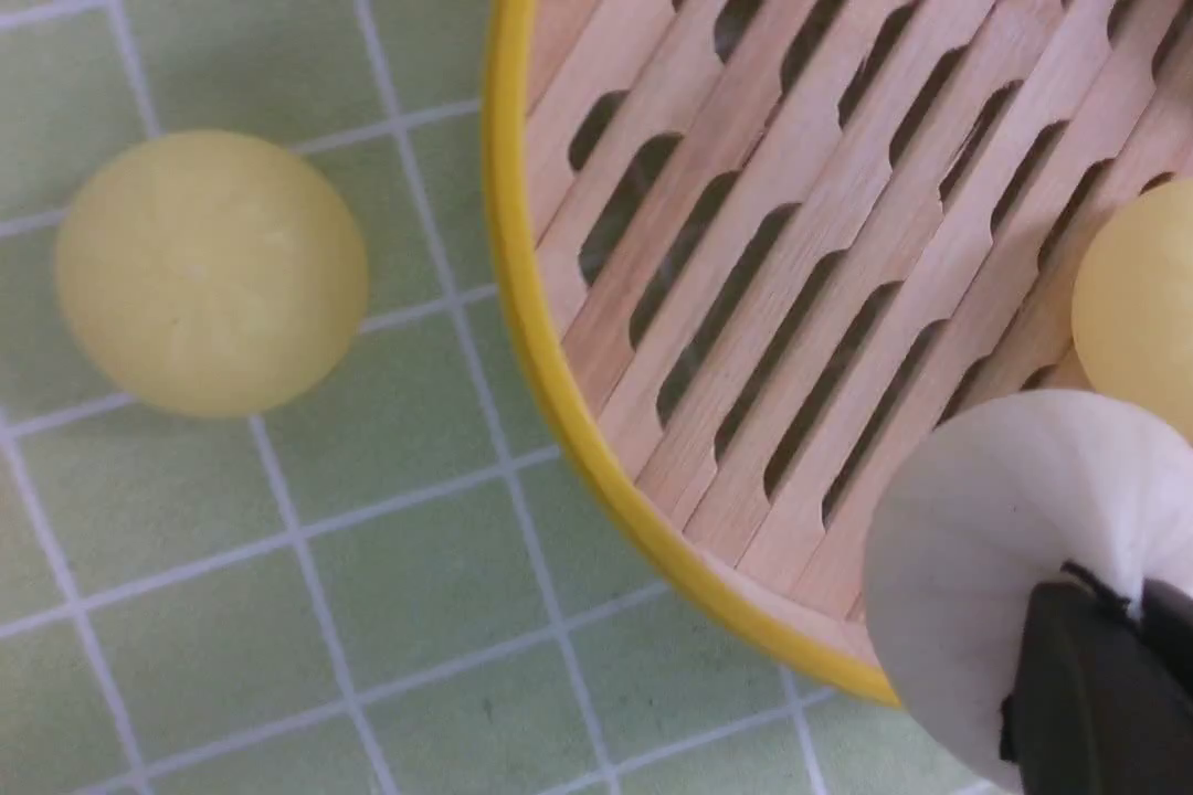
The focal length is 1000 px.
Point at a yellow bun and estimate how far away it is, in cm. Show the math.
Position in the image: (208, 263)
Edge pixels: (212, 131), (212, 416)
Size in the image = 416 - 131 = 285 px
Physical size ≈ 5.5 cm
Depth = focal length × physical size / size in the image = 1000 × 5.5 / 285 = 19.3 cm
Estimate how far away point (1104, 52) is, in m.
0.23
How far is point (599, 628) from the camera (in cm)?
24.5
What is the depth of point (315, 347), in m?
0.20
